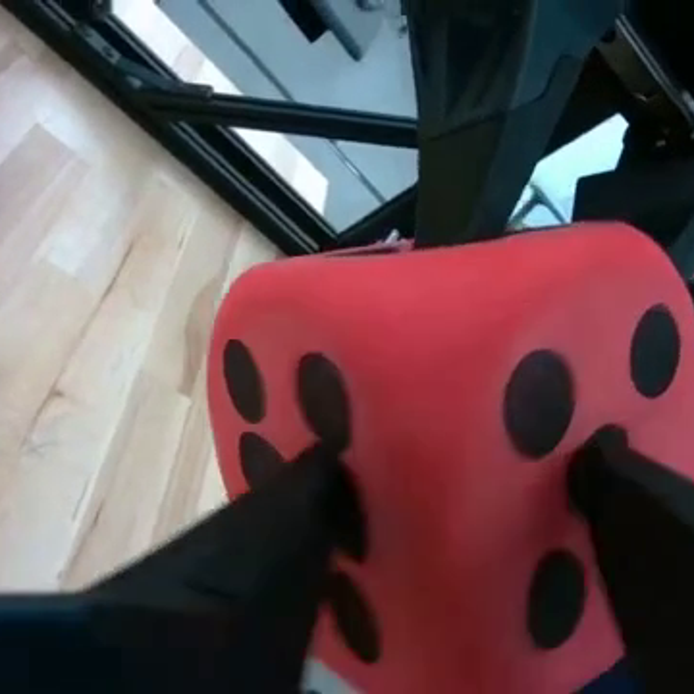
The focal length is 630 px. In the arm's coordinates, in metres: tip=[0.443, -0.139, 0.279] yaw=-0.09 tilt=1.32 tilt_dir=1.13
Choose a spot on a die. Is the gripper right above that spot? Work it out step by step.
Die: pixel (440, 359)
Spot straight below the gripper: (461, 461)
Gap right in the image ≈ -0.027 m
Gap up in the image ≈ -0.004 m
Image right, in the arm's axes = (cos(yaw), sin(yaw)) = (cos(-0.09), sin(-0.09)) = (0.996, -0.090)
Image up, in the arm's axes = (-sin(yaw), cos(yaw)) = (0.090, 0.996)
Move = gap right × image right + gap up × image up = -0.027 × (0.996, -0.090) + (-0.004) × (0.090, 0.996) = (-0.027, -0.002) m
New position = tip + move = (0.443, -0.139) + (-0.027, -0.002) = (0.416, -0.141) m
Length of the move = √((-0.027)² + (-0.002)²) = 0.027 m
Lined up (within 0.02 m)? 0.027 ≥ 0.02, so no
